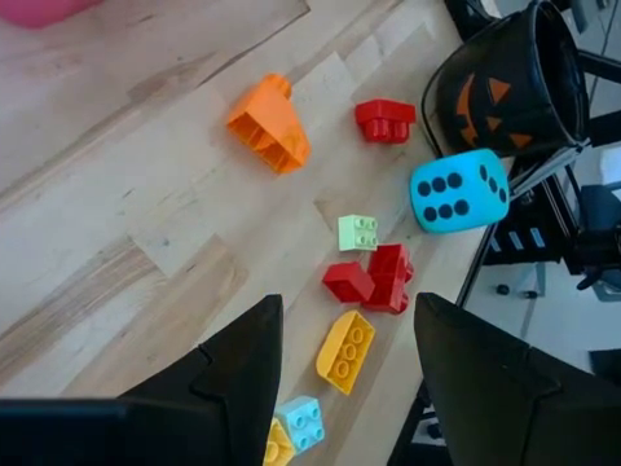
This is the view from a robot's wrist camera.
Q1. From the viewpoint of someone standing in front of the camera but facing toward the lens, on which side, right or left, does the orange wedge sit relative to the teal dotted die at [458, 190]?
A) right B) left
A1. A

Q2. Assuming the lens faces south, is the teal dotted die at [458, 190] east or west of the orange wedge?
A) west B) east
A2. A

